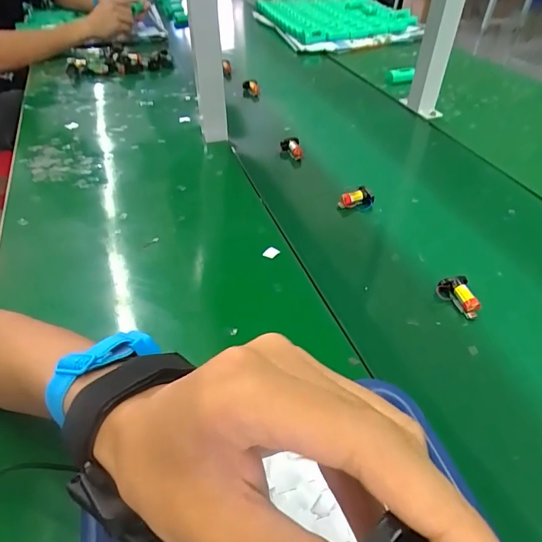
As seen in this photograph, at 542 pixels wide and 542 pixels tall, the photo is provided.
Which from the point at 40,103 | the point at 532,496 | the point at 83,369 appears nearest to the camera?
the point at 83,369

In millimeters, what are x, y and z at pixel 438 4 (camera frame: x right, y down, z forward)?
(292, -466, 720)

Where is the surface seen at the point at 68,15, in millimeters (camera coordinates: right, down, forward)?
(-622, -784, 1262)

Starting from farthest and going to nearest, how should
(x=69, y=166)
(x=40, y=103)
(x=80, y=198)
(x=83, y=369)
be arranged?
1. (x=40, y=103)
2. (x=69, y=166)
3. (x=80, y=198)
4. (x=83, y=369)

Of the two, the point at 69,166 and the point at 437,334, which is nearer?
the point at 437,334

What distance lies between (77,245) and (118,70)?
672 millimetres

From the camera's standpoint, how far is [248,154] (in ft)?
2.72

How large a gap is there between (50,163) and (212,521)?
660 mm

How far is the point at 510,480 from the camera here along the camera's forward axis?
386 millimetres

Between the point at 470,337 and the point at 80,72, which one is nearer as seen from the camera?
the point at 470,337

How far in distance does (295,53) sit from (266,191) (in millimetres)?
458

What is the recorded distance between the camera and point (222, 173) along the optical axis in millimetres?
655

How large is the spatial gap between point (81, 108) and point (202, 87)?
0.23 metres

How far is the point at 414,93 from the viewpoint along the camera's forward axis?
834 millimetres

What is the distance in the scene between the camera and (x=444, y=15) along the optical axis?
0.72 meters

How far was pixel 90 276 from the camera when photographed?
0.48 meters

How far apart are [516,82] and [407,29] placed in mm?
440

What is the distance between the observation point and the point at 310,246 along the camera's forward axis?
3.387 ft

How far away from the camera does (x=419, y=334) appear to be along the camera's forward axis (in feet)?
1.45

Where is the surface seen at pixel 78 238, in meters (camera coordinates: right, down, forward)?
(-0.237, -0.041, 0.508)

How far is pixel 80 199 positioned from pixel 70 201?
0.01m

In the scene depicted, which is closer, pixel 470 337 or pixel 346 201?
pixel 470 337

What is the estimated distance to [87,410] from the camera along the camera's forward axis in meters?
0.17
